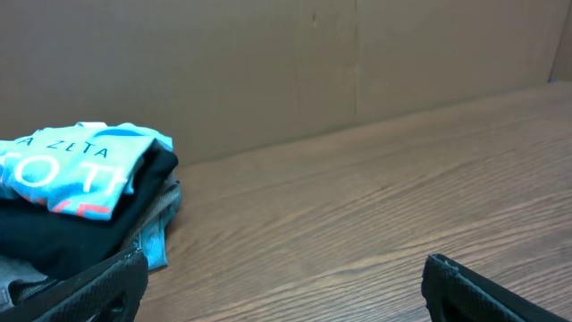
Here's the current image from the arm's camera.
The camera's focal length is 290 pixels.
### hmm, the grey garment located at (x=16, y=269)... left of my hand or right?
That's left.

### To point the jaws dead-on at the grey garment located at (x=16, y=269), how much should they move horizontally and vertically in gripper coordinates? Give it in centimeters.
Shift 25.1 centimeters to the left and 13.6 centimeters down.

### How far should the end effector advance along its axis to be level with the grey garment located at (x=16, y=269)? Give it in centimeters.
Estimated 12.5 centimeters.

